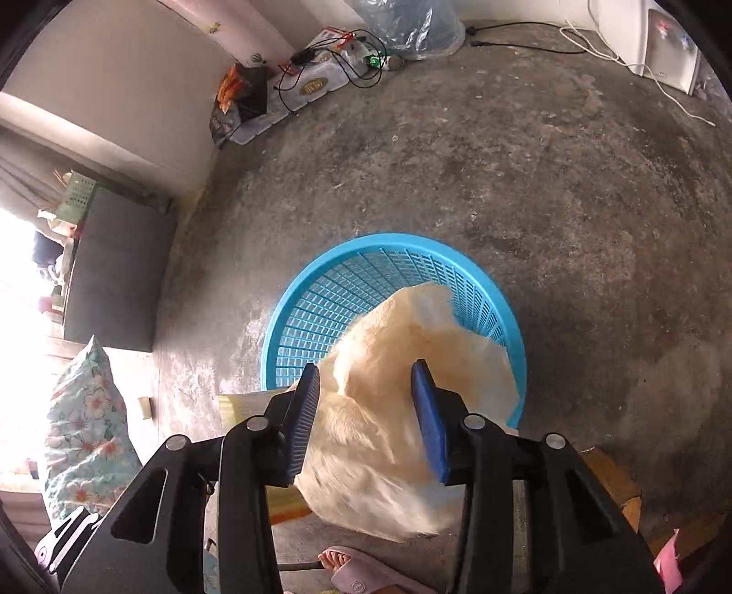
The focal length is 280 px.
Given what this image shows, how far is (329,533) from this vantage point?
1.411 feet

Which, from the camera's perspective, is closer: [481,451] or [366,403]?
[481,451]

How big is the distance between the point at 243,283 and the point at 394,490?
0.638 metres

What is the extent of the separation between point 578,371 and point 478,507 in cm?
38.9

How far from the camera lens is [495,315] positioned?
0.631 ft

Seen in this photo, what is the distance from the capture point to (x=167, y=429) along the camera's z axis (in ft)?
2.434

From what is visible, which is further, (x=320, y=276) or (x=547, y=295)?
(x=547, y=295)

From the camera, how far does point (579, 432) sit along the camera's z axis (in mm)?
283

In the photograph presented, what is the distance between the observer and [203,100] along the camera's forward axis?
2.488 ft

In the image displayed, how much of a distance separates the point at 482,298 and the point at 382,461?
5.92 inches

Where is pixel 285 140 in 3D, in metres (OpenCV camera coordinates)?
(-0.223, -0.467, 0.696)

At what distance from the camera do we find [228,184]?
788 millimetres

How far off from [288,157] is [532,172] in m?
0.592

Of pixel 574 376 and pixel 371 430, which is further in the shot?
pixel 574 376

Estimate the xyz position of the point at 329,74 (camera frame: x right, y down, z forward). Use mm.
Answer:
(-96, -642, 599)

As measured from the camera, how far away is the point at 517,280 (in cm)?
37.3

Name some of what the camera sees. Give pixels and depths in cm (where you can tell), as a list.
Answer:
- round sky-blue plastic lattice basket [320,293]: 29.3 cm
- crumpled cream-coloured plastic bag [403,411]

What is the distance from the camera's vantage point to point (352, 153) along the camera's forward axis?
0.567m
